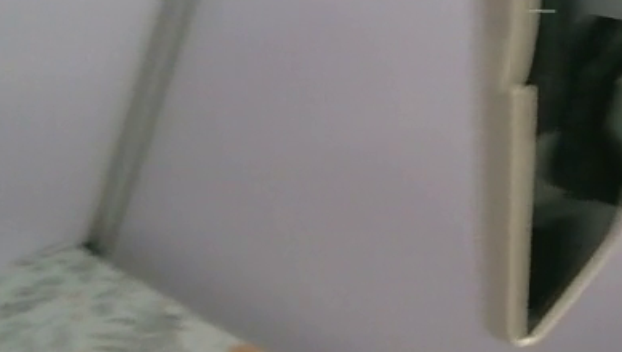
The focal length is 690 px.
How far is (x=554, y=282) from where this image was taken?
180 millimetres

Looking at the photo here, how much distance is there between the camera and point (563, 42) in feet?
0.505

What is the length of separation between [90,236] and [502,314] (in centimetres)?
83.5

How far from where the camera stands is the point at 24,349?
27.67 inches

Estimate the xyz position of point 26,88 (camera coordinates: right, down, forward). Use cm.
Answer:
(-26.1, -7.8, 70.4)

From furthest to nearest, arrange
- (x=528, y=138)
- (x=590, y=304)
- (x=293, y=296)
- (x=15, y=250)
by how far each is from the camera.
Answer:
(x=293, y=296)
(x=15, y=250)
(x=590, y=304)
(x=528, y=138)

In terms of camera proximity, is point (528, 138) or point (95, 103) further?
point (95, 103)

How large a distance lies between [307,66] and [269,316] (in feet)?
1.039

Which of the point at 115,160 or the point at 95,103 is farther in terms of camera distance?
the point at 115,160

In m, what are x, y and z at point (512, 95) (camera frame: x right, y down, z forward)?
(0.041, -0.016, 0.137)

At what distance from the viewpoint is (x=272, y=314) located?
0.889 metres

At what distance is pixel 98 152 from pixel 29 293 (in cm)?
18.3

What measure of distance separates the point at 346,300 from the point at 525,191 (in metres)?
0.712

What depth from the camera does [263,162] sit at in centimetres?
85.1

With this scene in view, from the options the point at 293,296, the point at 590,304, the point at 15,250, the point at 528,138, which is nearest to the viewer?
the point at 528,138

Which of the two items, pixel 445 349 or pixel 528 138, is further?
pixel 445 349

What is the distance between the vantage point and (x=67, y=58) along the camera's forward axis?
2.419 feet

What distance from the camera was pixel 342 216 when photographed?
2.727 ft

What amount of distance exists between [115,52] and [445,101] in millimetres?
360

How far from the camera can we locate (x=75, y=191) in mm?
868

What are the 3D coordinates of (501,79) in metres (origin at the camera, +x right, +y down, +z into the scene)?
(0.038, -0.019, 0.137)

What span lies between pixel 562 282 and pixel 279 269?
703mm

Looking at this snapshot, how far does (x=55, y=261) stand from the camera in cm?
85.1
